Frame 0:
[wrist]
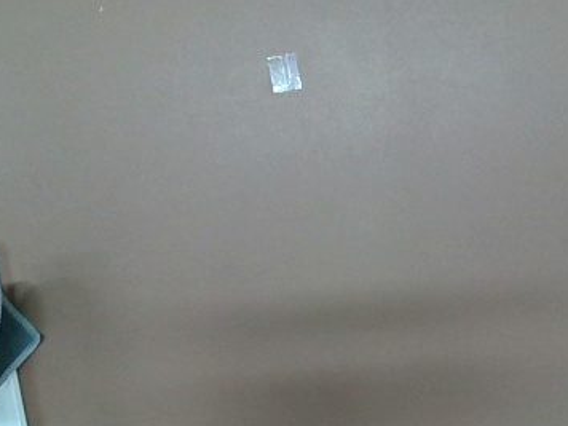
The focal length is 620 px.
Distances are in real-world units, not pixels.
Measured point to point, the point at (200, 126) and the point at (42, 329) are 23.1 cm apart.
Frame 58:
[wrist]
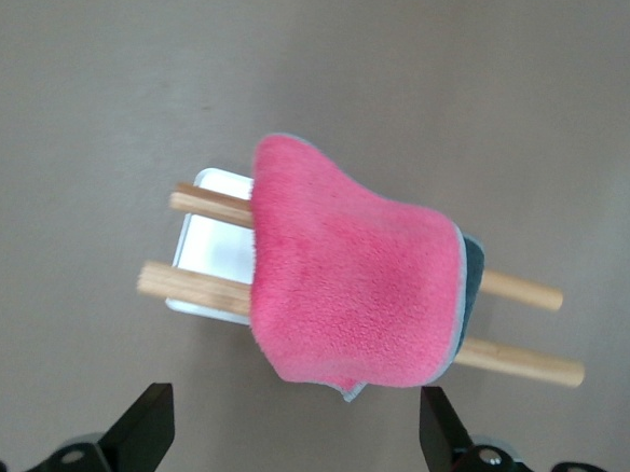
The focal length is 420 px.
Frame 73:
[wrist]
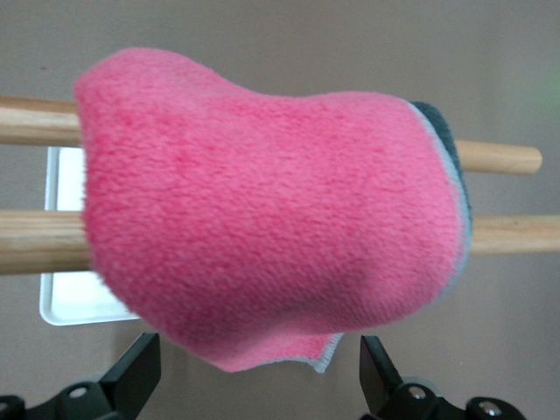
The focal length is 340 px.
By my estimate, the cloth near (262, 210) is 7.8 cm from the camera.
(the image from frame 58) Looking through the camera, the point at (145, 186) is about 30.2 cm away.
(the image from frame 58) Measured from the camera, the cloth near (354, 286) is 19.7 cm away.
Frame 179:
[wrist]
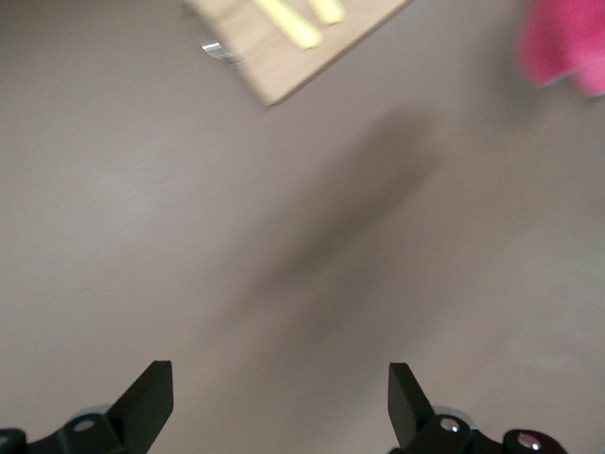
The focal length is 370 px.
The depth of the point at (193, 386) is 50.3 cm.
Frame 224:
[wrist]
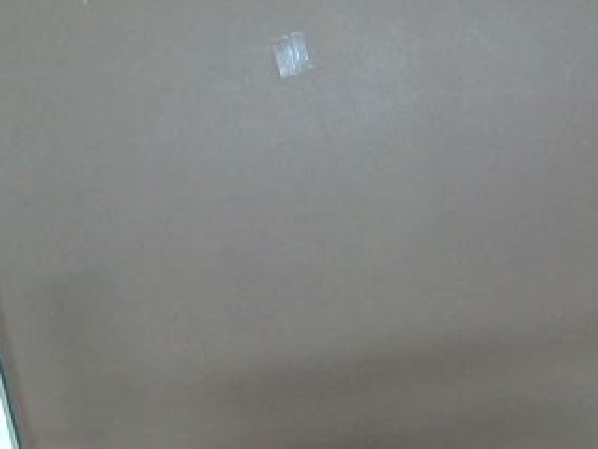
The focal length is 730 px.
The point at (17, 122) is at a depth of 57.8 cm.
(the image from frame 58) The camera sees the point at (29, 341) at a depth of 28.7 cm.
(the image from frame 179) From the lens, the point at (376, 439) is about 57.7 cm away.
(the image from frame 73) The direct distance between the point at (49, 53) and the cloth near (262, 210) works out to 20.3 cm.
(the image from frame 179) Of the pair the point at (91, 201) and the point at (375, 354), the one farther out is the point at (375, 354).
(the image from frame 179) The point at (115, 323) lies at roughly 47.3 cm from the camera.
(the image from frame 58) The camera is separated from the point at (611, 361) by 38.9 cm.
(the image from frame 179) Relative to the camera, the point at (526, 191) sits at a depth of 59.8 cm.
